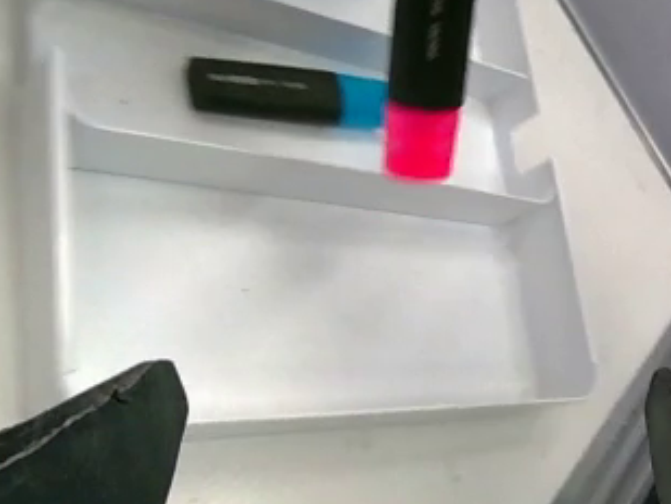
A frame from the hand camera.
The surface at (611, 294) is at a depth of 521 mm.
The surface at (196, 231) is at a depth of 367 mm.
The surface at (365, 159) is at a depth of 433 mm.
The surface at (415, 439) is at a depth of 401 mm.
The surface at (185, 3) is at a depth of 384 mm.
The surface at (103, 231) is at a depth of 344 mm.
